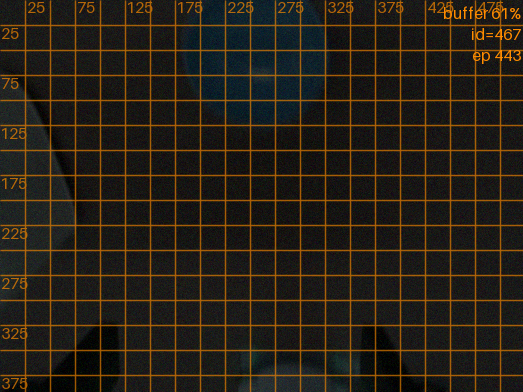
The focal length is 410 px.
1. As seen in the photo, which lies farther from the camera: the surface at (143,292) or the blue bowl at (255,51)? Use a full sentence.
Of the surface at (143,292) and the blue bowl at (255,51), the more remote from the camera is the surface at (143,292).
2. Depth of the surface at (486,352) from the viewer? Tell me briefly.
The surface at (486,352) sits 614 mm from the camera.
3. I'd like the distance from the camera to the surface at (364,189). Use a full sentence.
The distance between the lens and the surface at (364,189) is 493 mm.
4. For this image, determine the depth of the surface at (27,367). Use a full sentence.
The distance from the camera to the surface at (27,367) is 742 mm.
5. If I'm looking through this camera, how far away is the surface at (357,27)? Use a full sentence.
The distance between the lens and the surface at (357,27) is 400 mm.
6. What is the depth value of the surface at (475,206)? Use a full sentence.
Seen from the camera, the surface at (475,206) lies at a depth of 490 mm.
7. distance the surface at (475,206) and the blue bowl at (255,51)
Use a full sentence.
The blue bowl at (255,51) lies at a distance from the surface at (475,206) of about 318 mm.
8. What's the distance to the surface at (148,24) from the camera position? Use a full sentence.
Seen from the camera, the surface at (148,24) lies at a depth of 418 mm.
